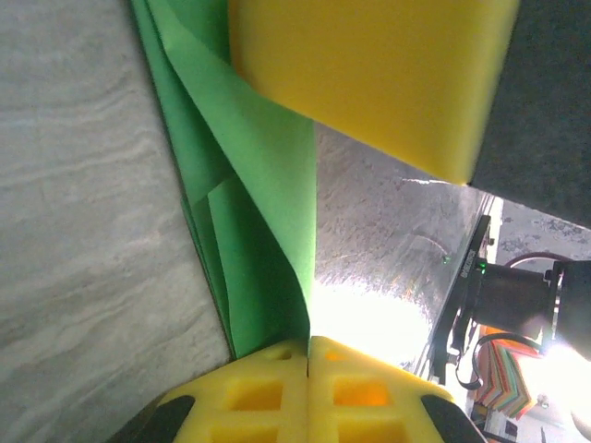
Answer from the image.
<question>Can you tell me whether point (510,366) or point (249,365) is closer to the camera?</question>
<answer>Point (249,365)</answer>
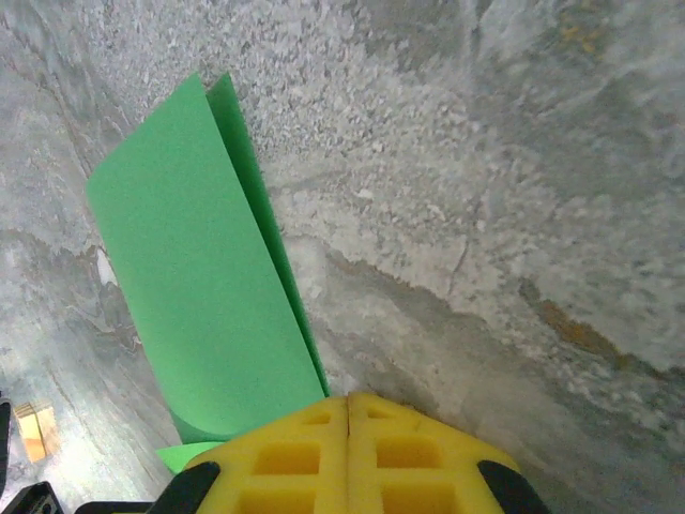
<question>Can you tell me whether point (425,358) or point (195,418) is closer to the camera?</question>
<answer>Point (425,358)</answer>
